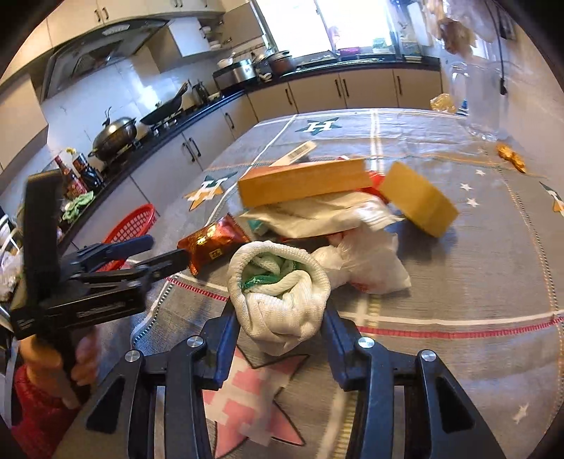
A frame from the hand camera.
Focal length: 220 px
When the surface at 141,129 and the surface at 209,363 are compared by distance to the camera, the closer is the surface at 209,363.
When the surface at 359,133 and the surface at 375,241 are compared by distance to the camera, the closer is the surface at 375,241.
When the surface at 301,233 and the surface at 357,249 are compared by distance to the camera, the closer is the surface at 357,249.
The photo places the surface at 96,281 at a depth of 11 centimetres.
The surface at 359,133 and the surface at 96,281 are 43 centimetres apart.
From the surface at 209,363 to the surface at 375,241 it is 11 centimetres.
